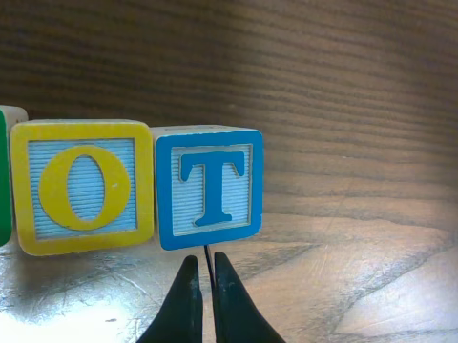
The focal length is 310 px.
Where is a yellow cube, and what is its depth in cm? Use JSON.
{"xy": [81, 163], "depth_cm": 6.9}
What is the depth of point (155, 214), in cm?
7.9
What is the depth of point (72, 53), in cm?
9.1
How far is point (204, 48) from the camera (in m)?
0.104
